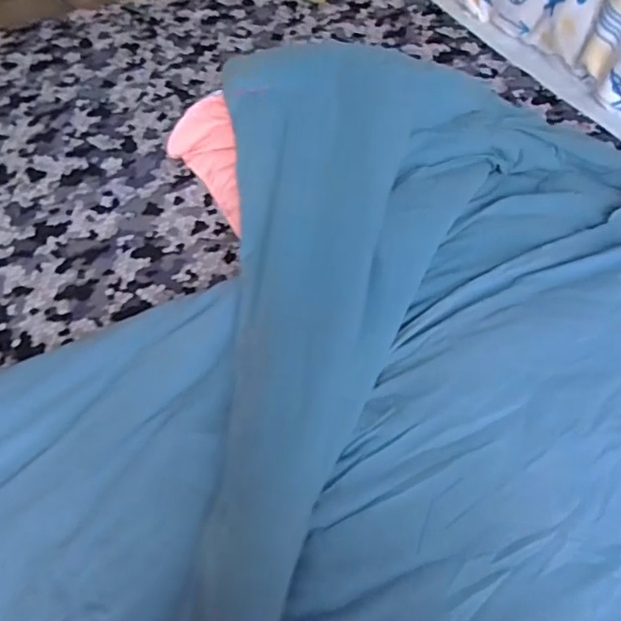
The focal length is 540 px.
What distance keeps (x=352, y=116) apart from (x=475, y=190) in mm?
271

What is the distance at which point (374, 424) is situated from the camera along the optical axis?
0.727 metres

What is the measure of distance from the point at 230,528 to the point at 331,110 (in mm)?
705

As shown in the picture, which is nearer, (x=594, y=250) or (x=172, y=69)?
(x=594, y=250)

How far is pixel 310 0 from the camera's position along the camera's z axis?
1577mm

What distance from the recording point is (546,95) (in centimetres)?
124.4

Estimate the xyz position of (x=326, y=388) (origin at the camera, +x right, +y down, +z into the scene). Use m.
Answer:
(0.021, 0.104, 0.725)

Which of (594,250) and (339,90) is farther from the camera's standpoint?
(339,90)

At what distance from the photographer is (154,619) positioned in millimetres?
585

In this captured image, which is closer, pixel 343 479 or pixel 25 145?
pixel 343 479

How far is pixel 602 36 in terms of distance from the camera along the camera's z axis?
113.2 centimetres

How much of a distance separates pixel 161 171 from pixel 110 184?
10.6 centimetres

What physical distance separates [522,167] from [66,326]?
878 millimetres

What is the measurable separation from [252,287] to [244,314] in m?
0.043

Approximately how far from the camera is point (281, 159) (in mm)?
904

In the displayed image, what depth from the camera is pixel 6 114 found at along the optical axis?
51.06 inches

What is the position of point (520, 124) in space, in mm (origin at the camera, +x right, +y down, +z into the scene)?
(417, -370, 1047)

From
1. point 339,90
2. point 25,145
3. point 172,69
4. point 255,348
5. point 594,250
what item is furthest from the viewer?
point 172,69

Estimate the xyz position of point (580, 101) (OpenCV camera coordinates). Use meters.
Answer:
(0.650, -0.504, 1.262)

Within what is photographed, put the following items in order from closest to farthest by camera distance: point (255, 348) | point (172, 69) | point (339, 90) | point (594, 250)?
point (255, 348) → point (594, 250) → point (339, 90) → point (172, 69)

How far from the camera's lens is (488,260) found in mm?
905

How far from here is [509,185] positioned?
101.3 cm

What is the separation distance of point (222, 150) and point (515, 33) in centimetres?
89.4
